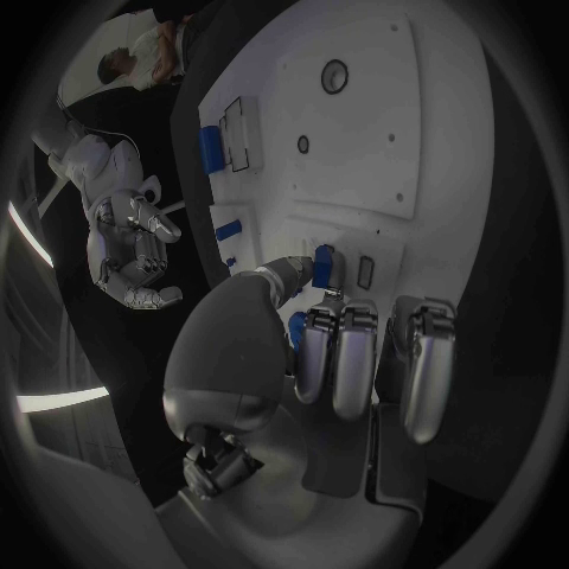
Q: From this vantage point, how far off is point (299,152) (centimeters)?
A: 12.3 centimeters
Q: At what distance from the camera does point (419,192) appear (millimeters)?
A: 78 millimeters
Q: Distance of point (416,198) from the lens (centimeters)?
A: 8.1 centimeters
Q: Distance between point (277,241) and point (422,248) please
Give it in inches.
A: 6.1 inches
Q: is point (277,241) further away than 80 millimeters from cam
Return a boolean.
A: True
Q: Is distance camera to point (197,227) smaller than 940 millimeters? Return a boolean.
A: True
